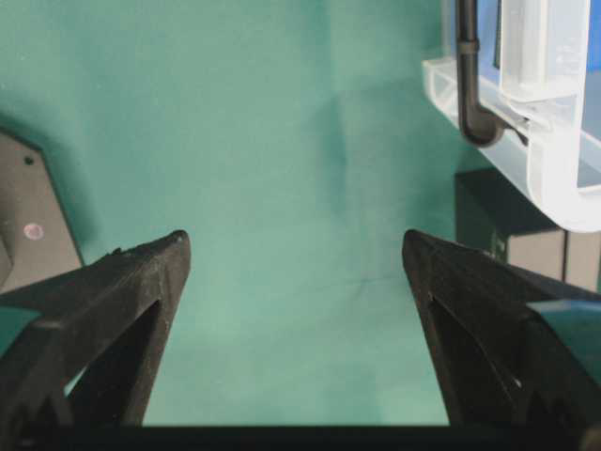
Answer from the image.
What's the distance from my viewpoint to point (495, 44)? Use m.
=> 0.288 m
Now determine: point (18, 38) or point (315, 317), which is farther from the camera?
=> Point (315, 317)
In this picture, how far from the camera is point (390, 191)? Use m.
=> 0.409 m
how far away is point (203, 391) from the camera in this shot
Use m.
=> 0.469 m
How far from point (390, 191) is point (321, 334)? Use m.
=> 0.126 m
